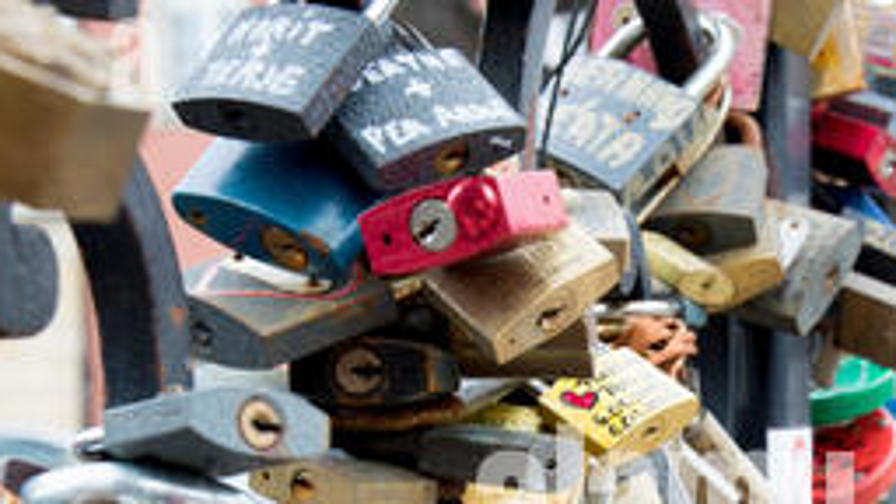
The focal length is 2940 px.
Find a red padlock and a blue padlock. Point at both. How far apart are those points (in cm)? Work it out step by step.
Red padlock: at (460, 222), depth ~ 64.9 cm
Blue padlock: at (278, 204), depth ~ 63.8 cm
Offset in the image plane ~ 3.9 cm
Depth offset = 64.9 - 63.8 = 1.1 cm
Total distance = sqrt(offset in the image plane**2 + depth offset**2) = sqrt(3.9**2 + 1.1**2) = 4.1 cm
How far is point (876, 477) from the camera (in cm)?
94.7
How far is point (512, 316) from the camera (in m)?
0.67
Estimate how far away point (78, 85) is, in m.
0.46
